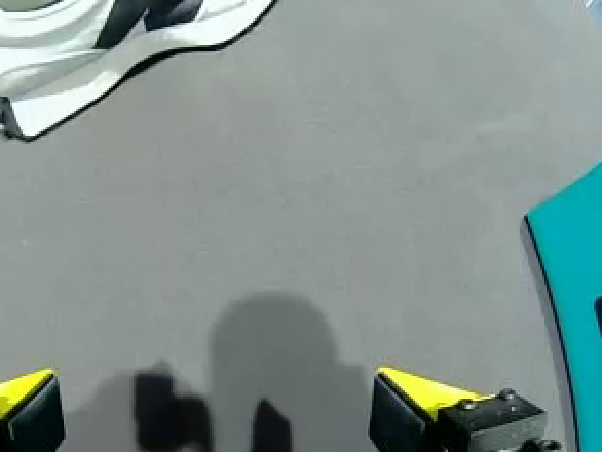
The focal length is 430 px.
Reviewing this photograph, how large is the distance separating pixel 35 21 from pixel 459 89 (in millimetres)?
324

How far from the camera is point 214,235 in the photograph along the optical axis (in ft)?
0.841

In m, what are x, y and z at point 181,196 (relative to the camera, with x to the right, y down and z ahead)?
(-0.073, -0.019, 0.260)

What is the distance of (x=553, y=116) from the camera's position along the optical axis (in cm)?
37.0

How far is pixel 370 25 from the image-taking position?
0.352m

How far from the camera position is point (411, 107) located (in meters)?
0.326

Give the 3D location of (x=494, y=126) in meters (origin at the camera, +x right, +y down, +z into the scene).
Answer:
(0.168, -0.083, 0.342)

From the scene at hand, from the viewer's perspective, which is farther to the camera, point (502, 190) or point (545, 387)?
point (502, 190)

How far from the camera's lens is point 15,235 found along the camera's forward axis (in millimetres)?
227

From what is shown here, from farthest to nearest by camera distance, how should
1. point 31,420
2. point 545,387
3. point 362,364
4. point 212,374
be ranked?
point 545,387, point 362,364, point 212,374, point 31,420

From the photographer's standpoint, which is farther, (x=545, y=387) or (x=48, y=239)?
(x=545, y=387)

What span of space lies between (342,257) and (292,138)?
87 mm

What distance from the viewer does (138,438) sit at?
20.6 centimetres

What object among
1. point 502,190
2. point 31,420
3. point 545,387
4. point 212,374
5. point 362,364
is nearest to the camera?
point 31,420

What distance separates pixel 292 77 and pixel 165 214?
0.142m

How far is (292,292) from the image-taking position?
254 mm

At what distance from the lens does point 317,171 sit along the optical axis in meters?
0.287

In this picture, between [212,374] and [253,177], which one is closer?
[212,374]

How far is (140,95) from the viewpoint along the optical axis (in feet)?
0.917

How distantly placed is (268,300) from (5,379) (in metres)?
0.163

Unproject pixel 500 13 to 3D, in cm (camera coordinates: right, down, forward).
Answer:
(23.6, -23.3, 41.4)

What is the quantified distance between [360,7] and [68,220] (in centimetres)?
30.4

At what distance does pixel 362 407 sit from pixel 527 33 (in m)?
0.426
